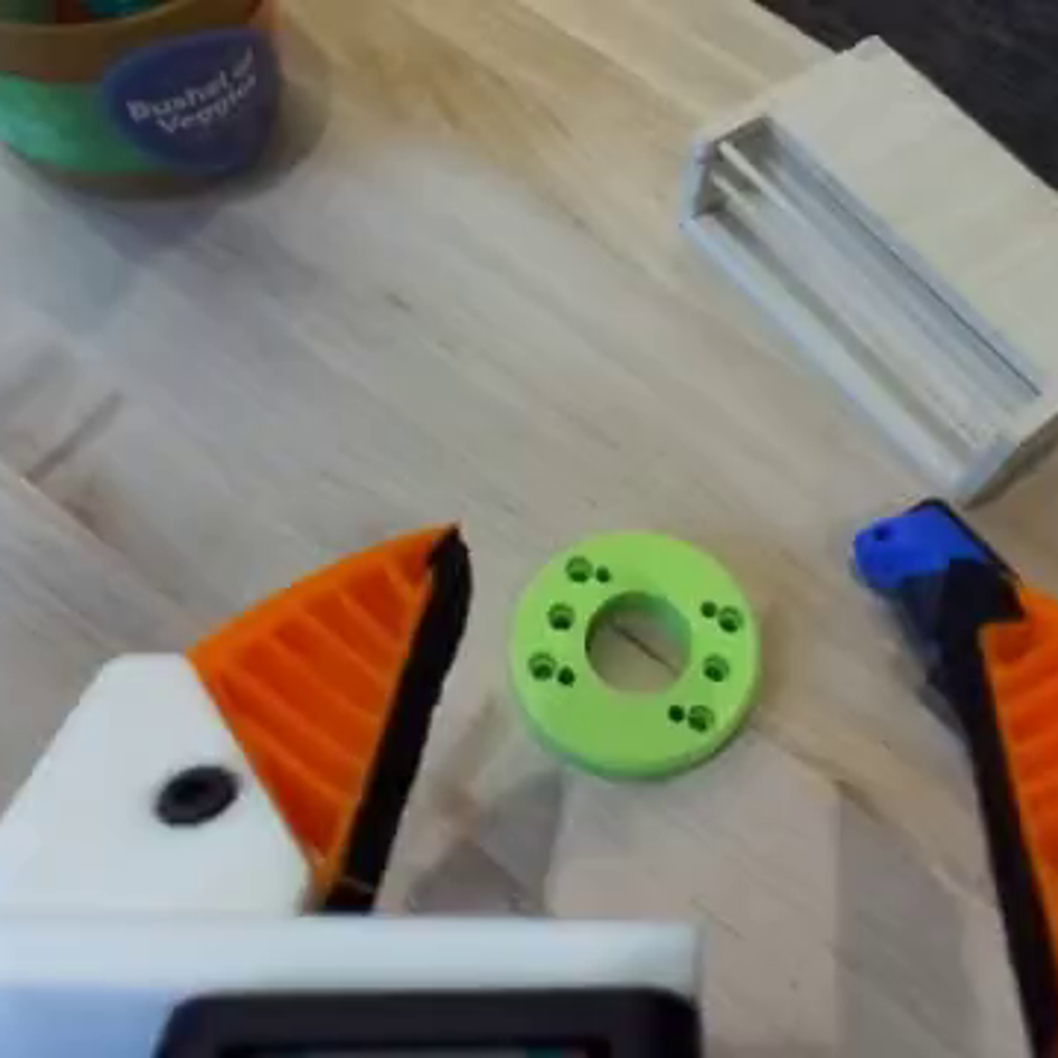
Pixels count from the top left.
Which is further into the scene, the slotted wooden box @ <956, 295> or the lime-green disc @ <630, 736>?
the slotted wooden box
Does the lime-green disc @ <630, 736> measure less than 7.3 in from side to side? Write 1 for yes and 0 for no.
1
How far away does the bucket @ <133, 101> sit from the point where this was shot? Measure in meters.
approximately 0.391 m
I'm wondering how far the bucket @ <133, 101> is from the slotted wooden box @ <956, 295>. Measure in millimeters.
approximately 315 mm
